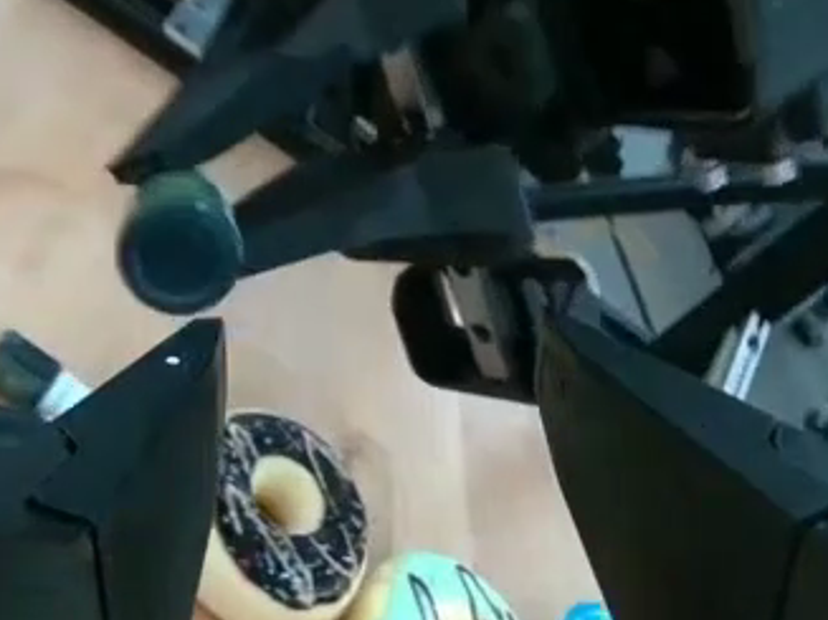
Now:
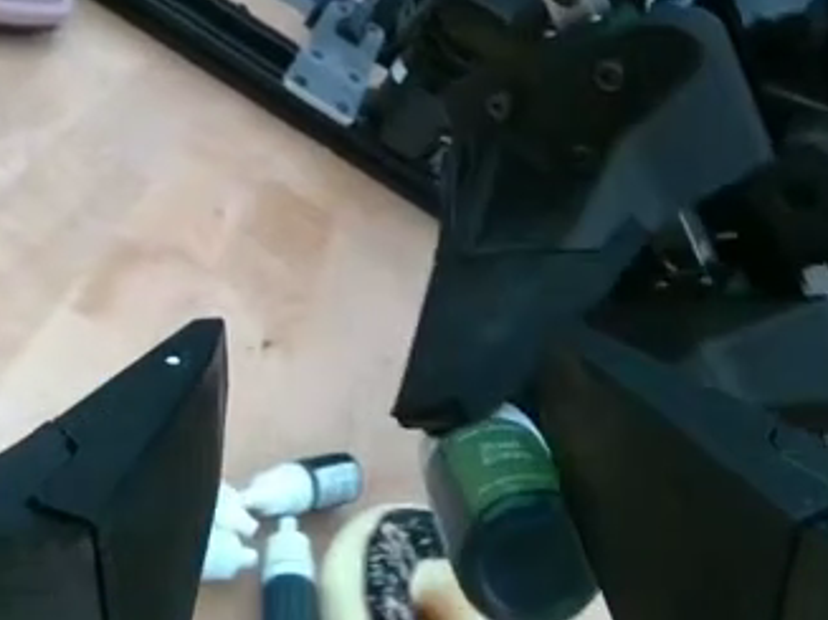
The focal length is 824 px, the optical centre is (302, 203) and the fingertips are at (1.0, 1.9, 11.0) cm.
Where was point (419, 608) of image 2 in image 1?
[257, 497]
